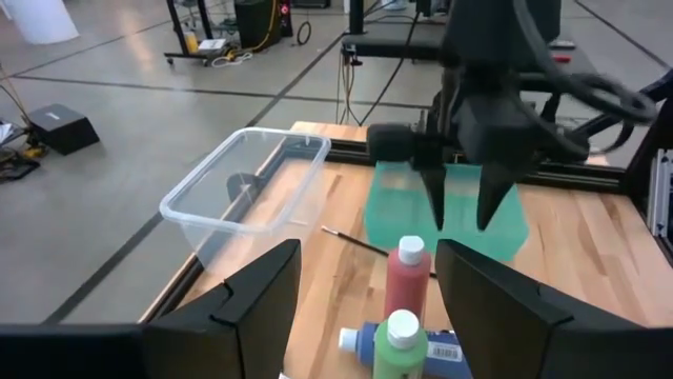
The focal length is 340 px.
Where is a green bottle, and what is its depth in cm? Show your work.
Location: (401, 338)
Opposite edges: (374, 343), (427, 346)
Apparent span = sqrt((427 - 374)^2 + (346 - 343)^2) = 53 px
Actual span: about 4.7 cm
Depth = focal length * actual span / apparent span = 340 * 4.7 / 53 = 30.2 cm
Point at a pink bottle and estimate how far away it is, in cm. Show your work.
Location: (410, 259)
Opposite edges: (387, 276), (428, 279)
Apparent span = sqrt((428 - 387)^2 + (279 - 276)^2) = 41 px
Actual span: about 4.6 cm
Depth = focal length * actual span / apparent span = 340 * 4.6 / 41 = 38.1 cm
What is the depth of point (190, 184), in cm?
51.8
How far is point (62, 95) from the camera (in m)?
3.553
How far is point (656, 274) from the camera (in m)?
0.516
